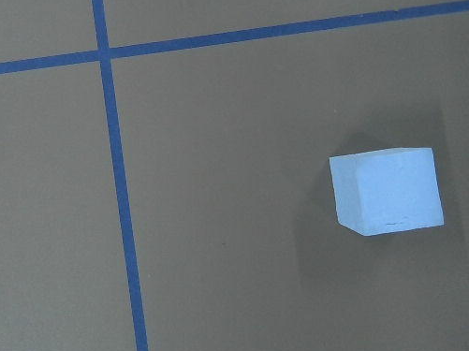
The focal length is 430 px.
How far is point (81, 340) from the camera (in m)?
0.385
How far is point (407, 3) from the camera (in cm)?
39.4
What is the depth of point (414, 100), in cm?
39.1
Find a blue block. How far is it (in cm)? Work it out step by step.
Position in the image: (388, 191)
Endpoints: (335, 199), (437, 184)
Apparent size = sqrt((437 - 335)**2 + (199 - 184)**2) = 103 px
Physical size ~ 8.0 cm
Distance from the camera = focal length * physical size / apparent size = 430 * 8.0 / 103 = 33.4 cm
